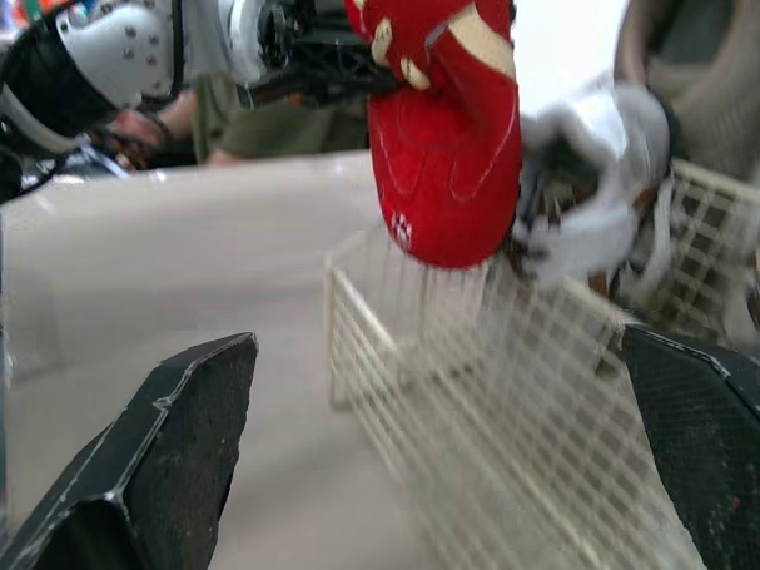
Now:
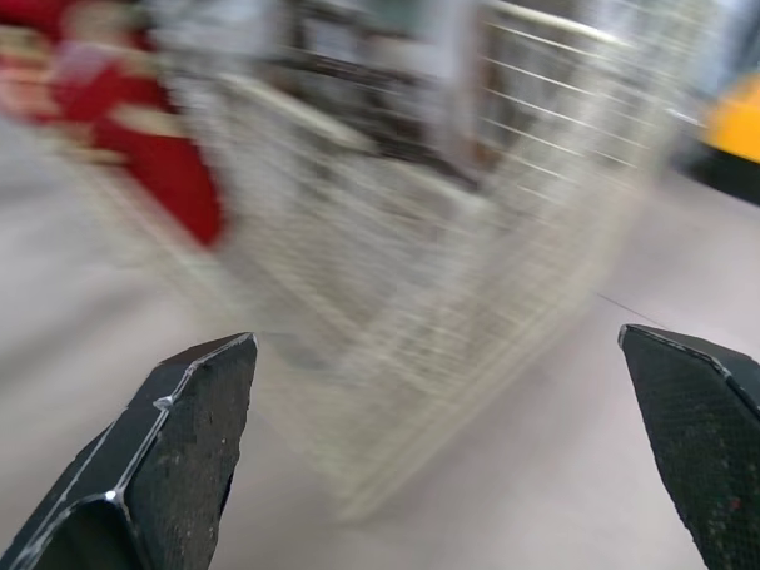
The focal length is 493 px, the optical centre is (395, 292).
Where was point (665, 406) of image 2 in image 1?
on the gripper
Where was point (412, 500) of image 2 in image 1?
out of view
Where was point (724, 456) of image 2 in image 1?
on the gripper
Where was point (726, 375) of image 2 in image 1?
on the gripper
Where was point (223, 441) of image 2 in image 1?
on the gripper
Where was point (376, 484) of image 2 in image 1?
out of view
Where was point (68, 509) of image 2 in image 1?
on the gripper
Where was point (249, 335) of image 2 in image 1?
on the gripper
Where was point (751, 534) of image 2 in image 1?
on the gripper
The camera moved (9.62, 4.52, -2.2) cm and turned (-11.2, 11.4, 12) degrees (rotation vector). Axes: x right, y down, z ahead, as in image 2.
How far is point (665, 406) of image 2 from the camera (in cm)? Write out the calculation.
In image 1: it moves with the camera, so can't triangulate
Depth by eye ≈ 8.5 cm
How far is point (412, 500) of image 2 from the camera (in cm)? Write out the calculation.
In image 1: out of view, so can't triangulate
Depth by eye ≈ 21.0 cm
